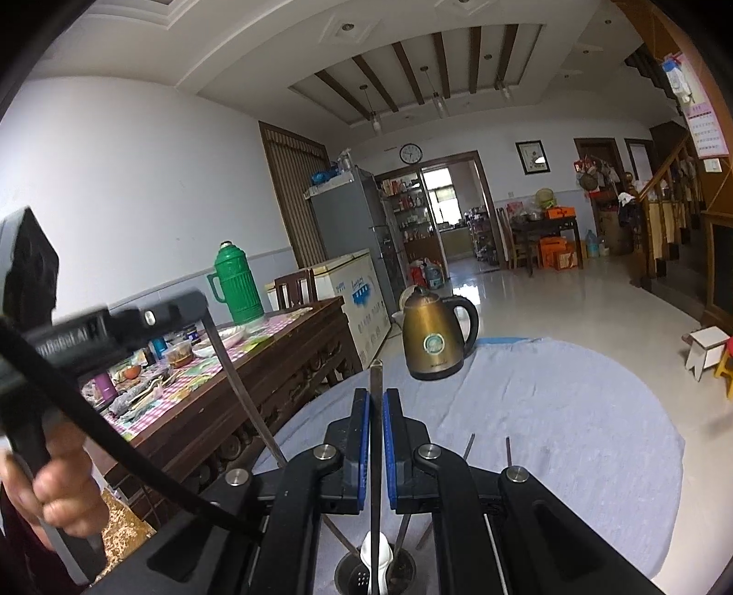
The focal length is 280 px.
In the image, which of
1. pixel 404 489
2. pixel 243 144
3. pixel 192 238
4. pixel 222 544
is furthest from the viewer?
pixel 243 144

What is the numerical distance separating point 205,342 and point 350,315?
1.315 metres

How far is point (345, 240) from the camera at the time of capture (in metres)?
3.117

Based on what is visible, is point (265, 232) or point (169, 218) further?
point (265, 232)

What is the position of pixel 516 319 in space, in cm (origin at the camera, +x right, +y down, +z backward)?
(133.3, 17.6, -227.3)

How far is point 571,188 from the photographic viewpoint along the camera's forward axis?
11.482 feet

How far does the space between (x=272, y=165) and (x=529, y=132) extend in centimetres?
393.9

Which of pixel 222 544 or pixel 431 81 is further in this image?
pixel 431 81

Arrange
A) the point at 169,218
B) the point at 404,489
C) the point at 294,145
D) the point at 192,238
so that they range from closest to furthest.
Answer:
the point at 404,489 → the point at 169,218 → the point at 192,238 → the point at 294,145

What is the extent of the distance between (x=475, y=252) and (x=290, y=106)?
382.4 centimetres

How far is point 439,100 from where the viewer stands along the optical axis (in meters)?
2.501

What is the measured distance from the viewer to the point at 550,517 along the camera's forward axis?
43 millimetres

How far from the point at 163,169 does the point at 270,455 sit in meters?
1.829

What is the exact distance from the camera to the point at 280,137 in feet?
9.046

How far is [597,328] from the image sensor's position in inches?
64.03

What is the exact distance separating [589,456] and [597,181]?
5.037m

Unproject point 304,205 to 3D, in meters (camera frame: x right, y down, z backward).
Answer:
(-0.697, -1.051, -3.047)

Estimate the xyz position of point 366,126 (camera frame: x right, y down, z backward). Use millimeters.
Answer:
(-13, -2622, -3767)

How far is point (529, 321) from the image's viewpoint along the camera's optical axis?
2164 millimetres

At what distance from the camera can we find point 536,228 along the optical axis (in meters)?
3.405

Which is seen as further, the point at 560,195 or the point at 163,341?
the point at 560,195

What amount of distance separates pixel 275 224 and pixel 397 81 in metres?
2.232

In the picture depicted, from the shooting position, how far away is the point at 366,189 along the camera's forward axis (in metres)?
3.010
